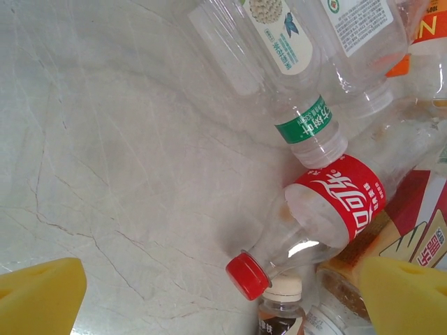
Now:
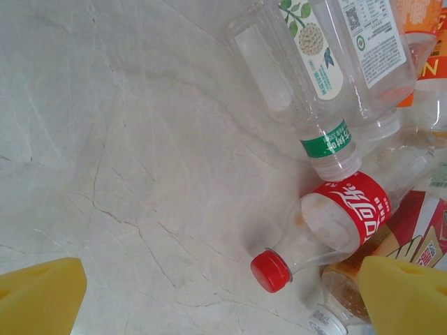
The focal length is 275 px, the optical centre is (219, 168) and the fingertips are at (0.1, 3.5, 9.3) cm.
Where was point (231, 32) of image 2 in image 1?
[181, 9]
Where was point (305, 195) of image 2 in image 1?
[286, 187]
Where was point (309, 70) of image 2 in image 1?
[267, 42]
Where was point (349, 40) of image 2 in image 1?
[317, 1]
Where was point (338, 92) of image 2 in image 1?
[307, 64]
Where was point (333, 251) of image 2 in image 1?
[323, 246]
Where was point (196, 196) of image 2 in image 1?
[159, 198]
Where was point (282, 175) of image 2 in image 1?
[260, 166]
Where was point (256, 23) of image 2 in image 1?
out of view
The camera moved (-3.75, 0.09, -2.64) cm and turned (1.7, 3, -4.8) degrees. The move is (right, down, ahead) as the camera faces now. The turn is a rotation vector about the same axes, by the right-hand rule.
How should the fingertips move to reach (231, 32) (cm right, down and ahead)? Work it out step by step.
In image 1: (181, 9)
Lens distortion: small
Corrected for the turn = (181, 9) rotated by (-1.7, -3, 4.8) degrees = (180, 15)
Shift in x = 180 - 231 = -51 px
Pixels from centre = 180 - 219 = -39 px
Depth = (focal length * move right - pixels from centre * move ahead) / shift = (275 * (-3.75) - (-39) * (-2.64)) / (-51) = (-1031.25 - 102.96) / (-51) = -1134.21 / (-51) = 22.2 cm
Right of the camera = (x - centre x) * depth / focal length = (231 - 219) * 22.2 / 275 = 1.0 cm
Down from the camera = (y - centre y) * depth / focal length = (32 - 168) * 22.2 / 275 = -11.0 cm
From the fingertips = (right, down, depth) - fingertips = (1.0, -11.0, 22.2) - (0.1, 3.5, 9.3) = (0.9, -14.5, 12.9) cm
Between the fingers? no
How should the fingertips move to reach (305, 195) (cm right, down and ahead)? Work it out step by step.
In image 1: (286, 187)
Lens distortion: small
Corrected for the turn = (286, 187) rotated by (-1.7, -3, 4.8) degrees = (269, 200)
Shift in x = 269 - 305 = -36 px
Pixels from centre = 269 - 219 = 50 px
Depth = (focal length * move right - pixels from centre * move ahead) / shift = (275 * (-3.75) - 50 * (-2.64)) / (-36) = (-1031.25 - (-132)) / (-36) = -899.25 / (-36) = 25.0 cm
Right of the camera = (x - centre x) * depth / focal length = (305 - 219) * 25.0 / 275 = 7.8 cm
Down from the camera = (y - centre y) * depth / focal length = (195 - 168) * 25.0 / 275 = 2.5 cm
From the fingertips = (right, down, depth) - fingertips = (7.8, 2.5, 25.0) - (0.1, 3.5, 9.3) = (7.7, -1.0, 15.7) cm
Between the fingers? no
